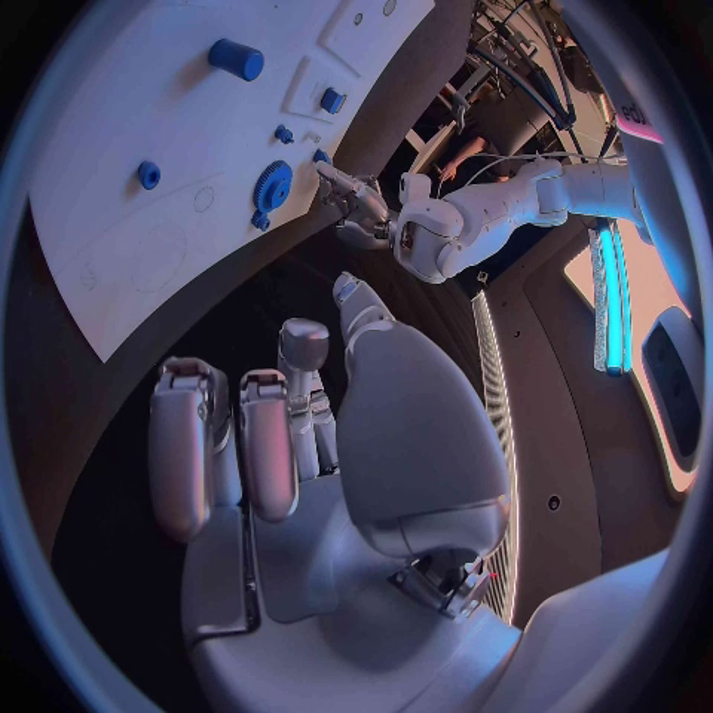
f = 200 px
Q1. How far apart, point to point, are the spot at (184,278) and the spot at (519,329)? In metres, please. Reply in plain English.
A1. I get 2.227 m.

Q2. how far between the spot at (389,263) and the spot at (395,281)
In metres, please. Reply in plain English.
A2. approx 0.126 m

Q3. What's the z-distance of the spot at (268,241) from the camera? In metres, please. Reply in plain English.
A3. 0.326 m from the camera.

